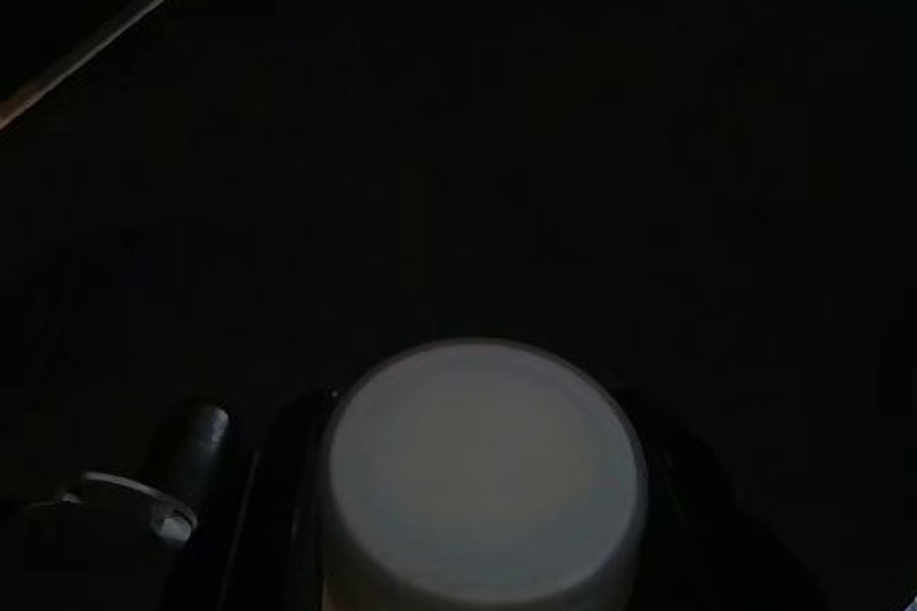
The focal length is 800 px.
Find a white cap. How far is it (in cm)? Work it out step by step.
Location: (485, 468)
Edge pixels: (326, 511), (643, 511)
Apparent span = 643 - 326 = 317 px
Physical span: about 3.1 cm
Distance = focal length * physical span / apparent span = 800 * 3.1 / 317 = 7.8 cm
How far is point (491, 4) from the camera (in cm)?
62.1
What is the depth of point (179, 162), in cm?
58.8
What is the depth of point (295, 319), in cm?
58.5
